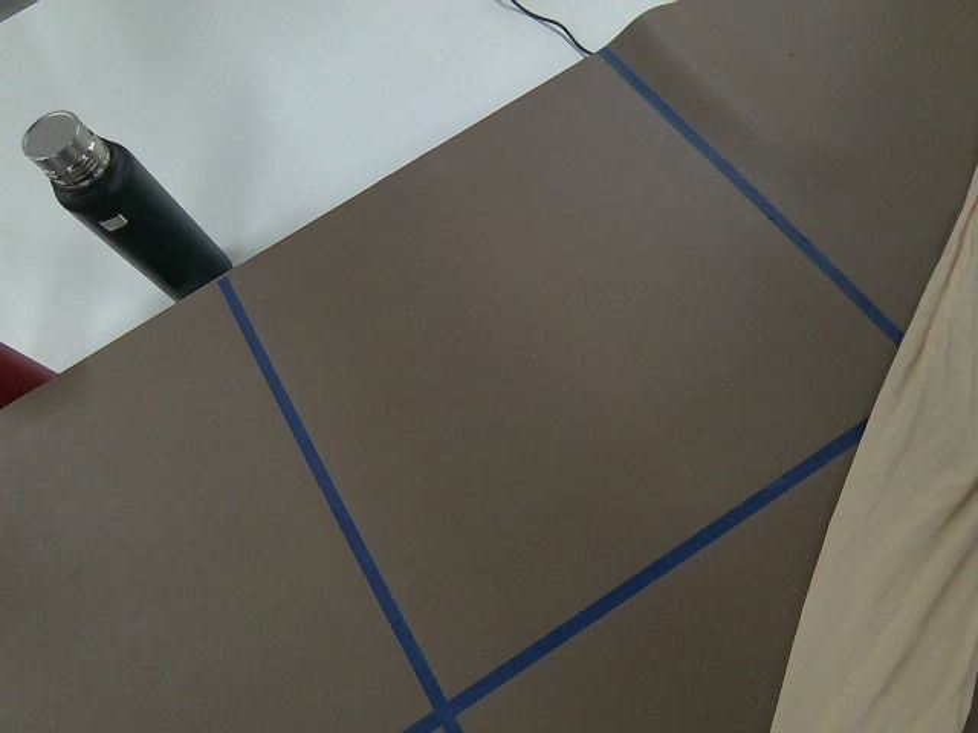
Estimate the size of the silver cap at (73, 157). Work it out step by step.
True size ≈ 6.2 cm
Opposite edges: (36, 122), (95, 177)
Size in pixels = √((95 − 36)² + (177 − 122)²) = 81 px
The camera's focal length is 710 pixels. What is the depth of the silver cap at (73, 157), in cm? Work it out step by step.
Distance from the camera = focal length × true size / size in pixels = 710 × 6.2 / 81 = 54.3 cm
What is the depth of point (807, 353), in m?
0.509
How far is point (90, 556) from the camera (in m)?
0.538
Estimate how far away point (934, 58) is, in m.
0.591
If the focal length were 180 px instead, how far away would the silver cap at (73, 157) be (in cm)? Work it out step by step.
Distance from the camera = focal length × true size / size in pixels = 180 × 6.2 / 81 = 13.8 cm
